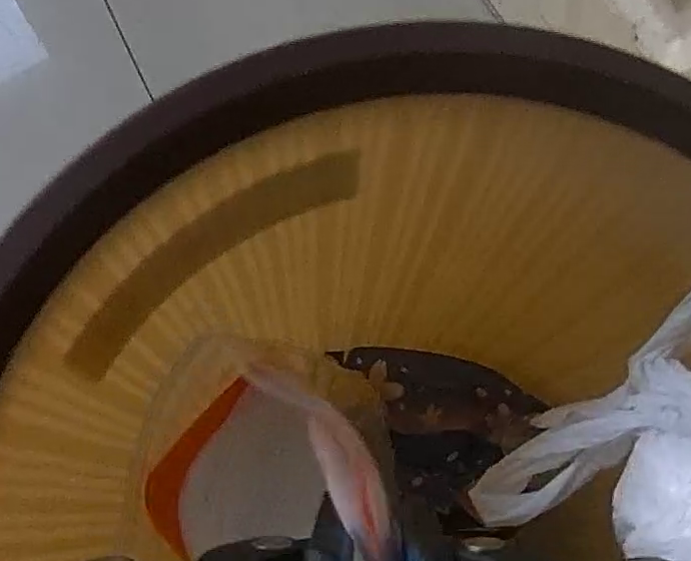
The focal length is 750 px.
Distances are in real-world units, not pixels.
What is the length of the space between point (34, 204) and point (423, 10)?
38.2 cm

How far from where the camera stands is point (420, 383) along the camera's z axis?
32.4 centimetres

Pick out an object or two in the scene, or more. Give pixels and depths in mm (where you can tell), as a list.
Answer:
- orange strip [173,472]
- dark brown wrapper [438,397]: 322 mm

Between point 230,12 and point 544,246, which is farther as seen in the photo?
point 230,12

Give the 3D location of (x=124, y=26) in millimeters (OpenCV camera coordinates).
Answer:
(-145, -168, 457)

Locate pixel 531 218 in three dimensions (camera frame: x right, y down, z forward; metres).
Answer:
(0.055, -0.019, 0.219)

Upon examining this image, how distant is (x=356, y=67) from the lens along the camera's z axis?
152 millimetres

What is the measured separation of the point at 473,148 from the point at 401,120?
0.024m

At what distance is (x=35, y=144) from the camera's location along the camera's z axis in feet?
1.416

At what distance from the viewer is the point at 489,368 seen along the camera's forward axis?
0.329 metres

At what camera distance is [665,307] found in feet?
0.719

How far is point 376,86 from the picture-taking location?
15.9cm

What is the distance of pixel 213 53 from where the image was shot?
45.3 centimetres

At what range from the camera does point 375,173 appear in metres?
0.198

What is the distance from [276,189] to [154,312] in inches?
1.81

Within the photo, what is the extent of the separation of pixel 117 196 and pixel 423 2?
373 millimetres

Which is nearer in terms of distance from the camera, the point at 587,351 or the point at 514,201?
the point at 514,201
